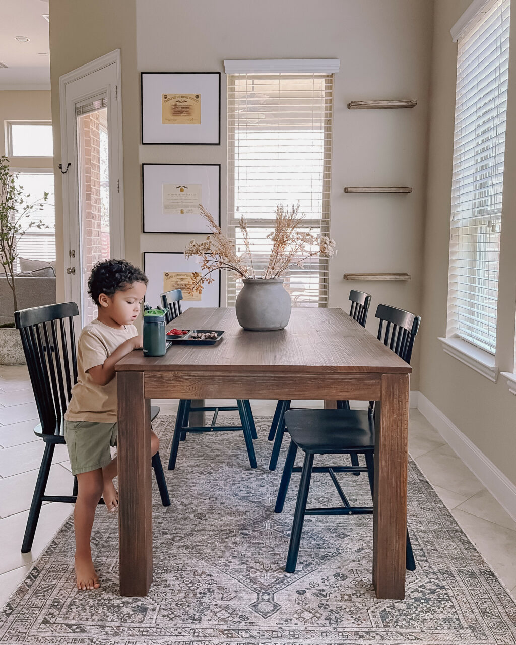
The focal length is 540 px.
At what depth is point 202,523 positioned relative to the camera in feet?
6.98

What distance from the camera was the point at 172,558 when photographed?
188 centimetres

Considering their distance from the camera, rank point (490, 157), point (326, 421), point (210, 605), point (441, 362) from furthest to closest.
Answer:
point (441, 362) → point (490, 157) → point (326, 421) → point (210, 605)

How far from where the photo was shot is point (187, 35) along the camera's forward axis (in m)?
3.63

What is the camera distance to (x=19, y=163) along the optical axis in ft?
26.7

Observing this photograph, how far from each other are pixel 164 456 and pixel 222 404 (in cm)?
126

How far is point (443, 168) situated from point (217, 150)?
1.50 meters

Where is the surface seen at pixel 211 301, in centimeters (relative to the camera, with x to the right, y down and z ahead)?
(-33, -15, 386)

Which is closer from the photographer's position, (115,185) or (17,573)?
(17,573)

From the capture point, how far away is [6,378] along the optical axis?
4660 mm

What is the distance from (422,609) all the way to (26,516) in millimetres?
1572

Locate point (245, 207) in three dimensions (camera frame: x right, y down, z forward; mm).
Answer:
(-88, -817, 3826)

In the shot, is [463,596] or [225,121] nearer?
[463,596]

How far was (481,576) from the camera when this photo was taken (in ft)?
5.84

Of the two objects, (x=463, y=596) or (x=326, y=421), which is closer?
(x=463, y=596)

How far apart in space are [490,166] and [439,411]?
1509 mm

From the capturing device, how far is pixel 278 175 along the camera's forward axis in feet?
12.4

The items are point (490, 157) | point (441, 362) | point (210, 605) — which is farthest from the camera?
point (441, 362)

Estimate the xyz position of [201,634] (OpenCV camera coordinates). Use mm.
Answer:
(-156, 866, 1489)

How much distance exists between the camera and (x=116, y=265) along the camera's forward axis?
5.78ft

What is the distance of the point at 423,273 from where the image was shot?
12.3 ft

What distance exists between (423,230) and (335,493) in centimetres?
209

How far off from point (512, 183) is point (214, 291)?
2.11m
